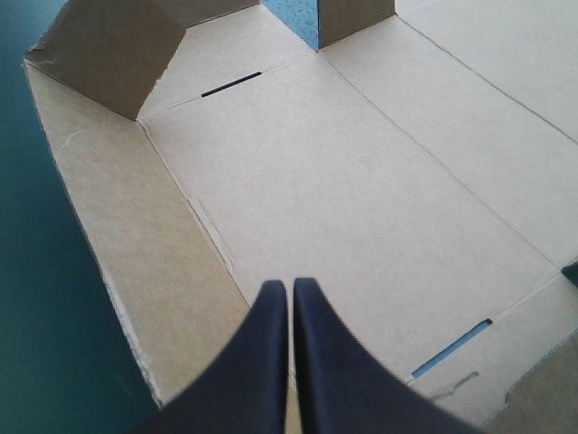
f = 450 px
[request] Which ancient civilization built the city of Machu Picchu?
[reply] Machu Picchu was built by the Inca in the fifteenth century.
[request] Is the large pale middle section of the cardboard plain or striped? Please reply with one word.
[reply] Plain
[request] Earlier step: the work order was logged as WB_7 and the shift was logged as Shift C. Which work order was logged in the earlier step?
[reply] Work order WB_7
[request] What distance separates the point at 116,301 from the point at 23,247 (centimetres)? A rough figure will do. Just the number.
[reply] 16
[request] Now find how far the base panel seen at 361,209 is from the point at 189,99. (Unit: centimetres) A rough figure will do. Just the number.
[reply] 19
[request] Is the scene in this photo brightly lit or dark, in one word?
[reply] Bright
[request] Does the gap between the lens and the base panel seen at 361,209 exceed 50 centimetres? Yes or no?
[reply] No
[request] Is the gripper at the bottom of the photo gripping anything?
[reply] No, nothing can be seen gripped between its dark fingers.
